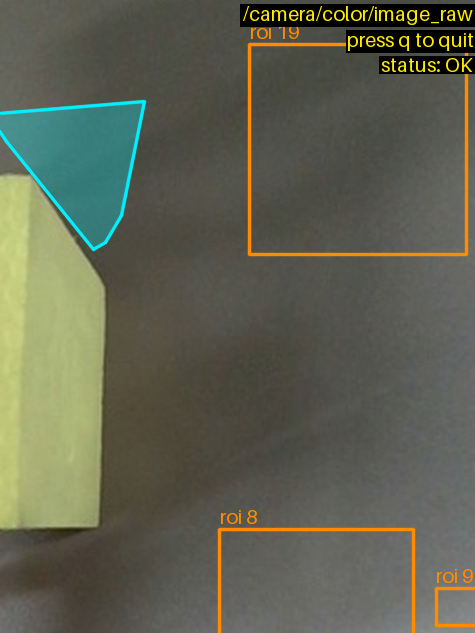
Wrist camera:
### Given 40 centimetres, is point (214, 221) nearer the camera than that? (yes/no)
yes

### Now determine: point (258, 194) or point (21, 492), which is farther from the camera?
point (258, 194)

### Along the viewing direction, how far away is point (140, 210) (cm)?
about 20.2 centimetres

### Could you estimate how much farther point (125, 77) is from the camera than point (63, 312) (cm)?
about 5.9 centimetres

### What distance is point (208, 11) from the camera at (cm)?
about 21.4 centimetres

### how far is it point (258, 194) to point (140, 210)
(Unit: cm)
about 2.9 centimetres

